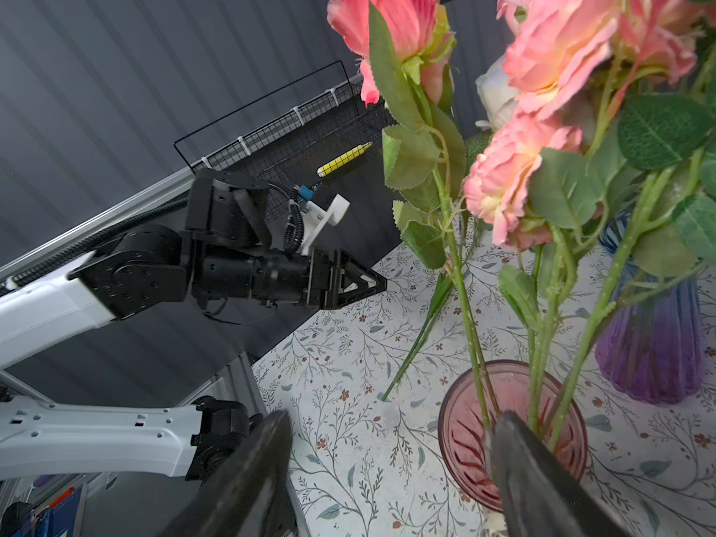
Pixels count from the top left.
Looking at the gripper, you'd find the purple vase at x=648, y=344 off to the right in this shot.
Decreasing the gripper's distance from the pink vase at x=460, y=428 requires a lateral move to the right.
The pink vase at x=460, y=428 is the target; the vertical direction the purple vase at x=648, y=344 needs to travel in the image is down.
